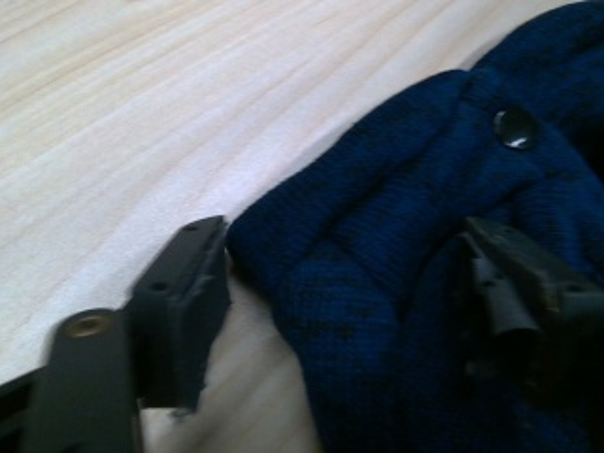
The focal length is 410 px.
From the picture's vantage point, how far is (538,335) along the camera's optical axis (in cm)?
6.2

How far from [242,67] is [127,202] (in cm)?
5.8

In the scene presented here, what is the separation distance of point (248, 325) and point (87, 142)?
71 mm

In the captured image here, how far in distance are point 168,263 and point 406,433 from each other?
54mm

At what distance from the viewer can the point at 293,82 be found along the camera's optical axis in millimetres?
135

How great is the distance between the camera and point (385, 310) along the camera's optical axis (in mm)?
81

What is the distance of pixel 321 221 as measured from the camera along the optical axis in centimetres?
8.8

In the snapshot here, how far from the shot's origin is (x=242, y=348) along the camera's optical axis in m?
0.105

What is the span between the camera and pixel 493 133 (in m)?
0.099

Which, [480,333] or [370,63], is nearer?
[480,333]

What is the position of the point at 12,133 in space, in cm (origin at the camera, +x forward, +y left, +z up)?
(11.8, 8.3, 2.7)

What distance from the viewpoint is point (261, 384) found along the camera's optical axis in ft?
0.338

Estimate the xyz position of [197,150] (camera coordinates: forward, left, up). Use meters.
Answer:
(0.123, 0.031, 0.023)

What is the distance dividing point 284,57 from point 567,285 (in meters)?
0.111

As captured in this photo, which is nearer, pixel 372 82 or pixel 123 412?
pixel 123 412

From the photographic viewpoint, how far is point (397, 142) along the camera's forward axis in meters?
0.095
